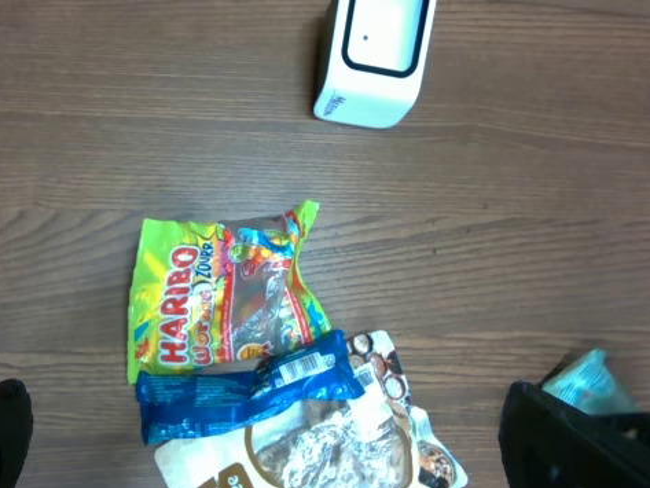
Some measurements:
**do i go right to grab the blue packet at (195,406)?**
Nope

**Estimate how much forward motion is left before the fingertips come level with the blue packet at (195,406). [cm] Round it. Write numbers in words.**
Twenty centimetres

